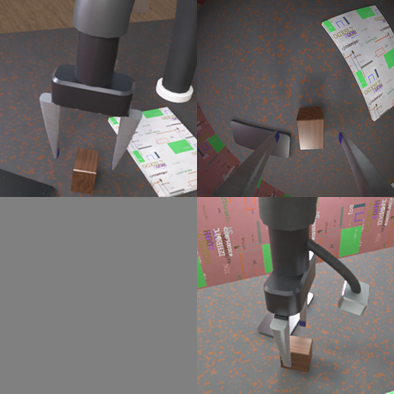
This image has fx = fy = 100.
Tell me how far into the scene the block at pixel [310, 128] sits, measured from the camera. about 0.131 m
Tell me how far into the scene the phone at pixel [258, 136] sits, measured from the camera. about 0.204 m
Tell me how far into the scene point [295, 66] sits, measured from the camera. about 0.167 m
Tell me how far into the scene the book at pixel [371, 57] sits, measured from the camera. about 0.133 m
